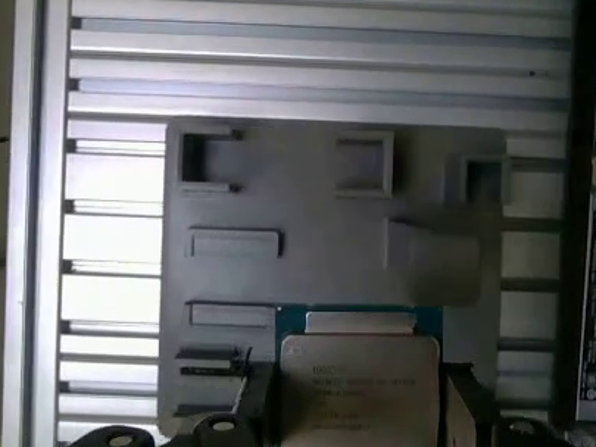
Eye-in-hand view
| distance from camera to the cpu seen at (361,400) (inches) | 6 |
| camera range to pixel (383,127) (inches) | 15 |
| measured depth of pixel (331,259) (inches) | 15 |
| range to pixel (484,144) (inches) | 15 |
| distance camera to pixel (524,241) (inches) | 15 |
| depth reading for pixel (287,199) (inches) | 15 |
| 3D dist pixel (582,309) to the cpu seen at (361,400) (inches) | 10 |
